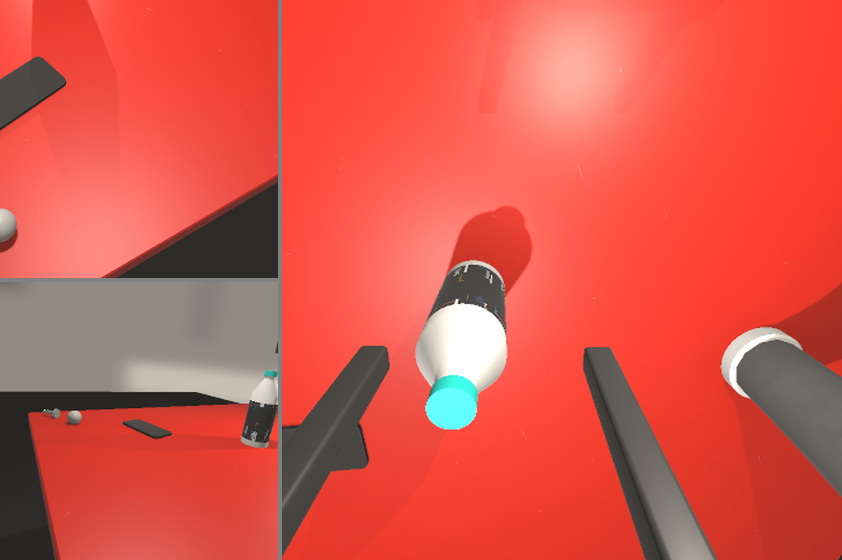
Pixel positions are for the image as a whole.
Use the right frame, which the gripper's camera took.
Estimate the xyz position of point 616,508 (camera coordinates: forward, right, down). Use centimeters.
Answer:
(53.7, 7.5, 32.8)

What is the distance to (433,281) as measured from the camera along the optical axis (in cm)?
38.1

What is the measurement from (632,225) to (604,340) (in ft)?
0.46

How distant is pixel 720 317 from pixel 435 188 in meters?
0.36

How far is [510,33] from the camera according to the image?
1.042 feet

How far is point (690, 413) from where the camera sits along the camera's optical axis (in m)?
0.50

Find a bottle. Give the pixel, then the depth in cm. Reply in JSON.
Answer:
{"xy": [464, 342], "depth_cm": 23.9}

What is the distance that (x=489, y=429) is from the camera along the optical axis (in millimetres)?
458

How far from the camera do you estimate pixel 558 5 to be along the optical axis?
12.51 inches

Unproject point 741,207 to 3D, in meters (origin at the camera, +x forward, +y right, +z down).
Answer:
(0.411, 0.187, -0.078)

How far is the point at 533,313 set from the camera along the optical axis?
0.41 m

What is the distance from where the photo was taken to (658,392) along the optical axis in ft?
1.57

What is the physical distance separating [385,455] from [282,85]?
432mm

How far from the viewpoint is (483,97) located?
1.084 feet
